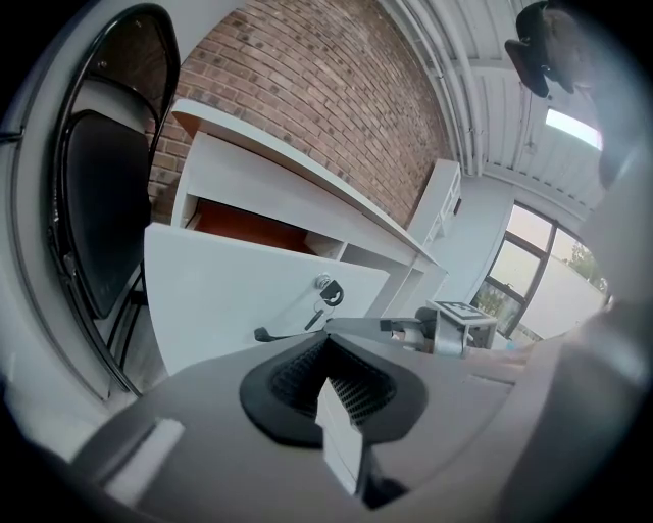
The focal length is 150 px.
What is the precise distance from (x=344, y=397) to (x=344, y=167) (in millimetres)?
1068

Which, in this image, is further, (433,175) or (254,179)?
(433,175)

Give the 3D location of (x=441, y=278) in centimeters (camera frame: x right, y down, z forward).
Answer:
(111.5, 19.0, 131.4)

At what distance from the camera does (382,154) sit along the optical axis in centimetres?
102.9

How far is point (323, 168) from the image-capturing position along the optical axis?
0.591 ft

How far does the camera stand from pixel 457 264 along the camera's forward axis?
2098 millimetres

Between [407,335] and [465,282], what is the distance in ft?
9.465

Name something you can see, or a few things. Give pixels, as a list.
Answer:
- black folding chair (101, 203)
- brick wall (307, 92)

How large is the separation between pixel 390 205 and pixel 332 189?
4.448 feet

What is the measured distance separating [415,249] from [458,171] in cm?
175.5

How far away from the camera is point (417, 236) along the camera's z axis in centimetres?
159.4

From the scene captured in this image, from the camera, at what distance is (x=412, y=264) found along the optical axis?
710 mm

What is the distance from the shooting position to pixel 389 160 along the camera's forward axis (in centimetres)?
110.3

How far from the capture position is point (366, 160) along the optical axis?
973 mm

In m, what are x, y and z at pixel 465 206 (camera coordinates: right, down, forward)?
(2.425, -0.922, 2.102)

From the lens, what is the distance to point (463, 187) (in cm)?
218.0

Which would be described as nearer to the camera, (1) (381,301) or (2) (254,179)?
(2) (254,179)

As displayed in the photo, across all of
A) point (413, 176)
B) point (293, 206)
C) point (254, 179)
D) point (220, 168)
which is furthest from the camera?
point (413, 176)
